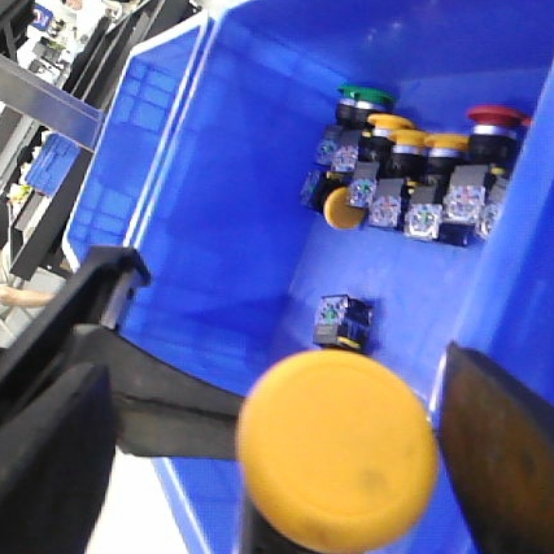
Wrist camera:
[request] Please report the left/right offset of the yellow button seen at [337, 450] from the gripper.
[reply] 1.0 centimeters to the right
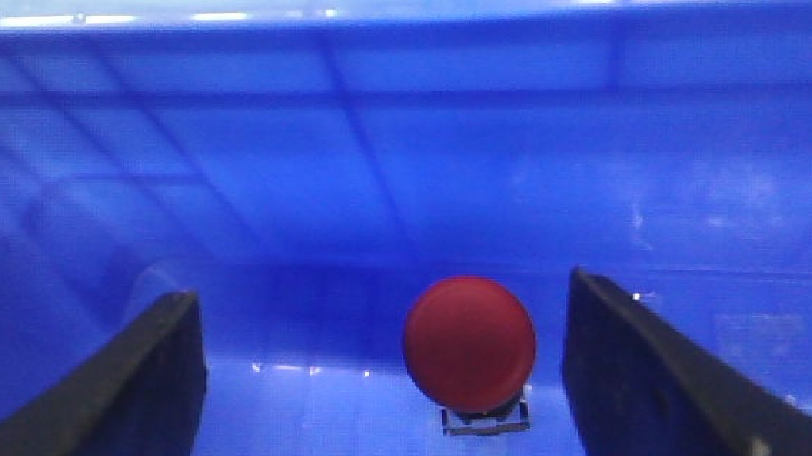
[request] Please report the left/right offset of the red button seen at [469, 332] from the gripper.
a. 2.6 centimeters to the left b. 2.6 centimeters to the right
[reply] b
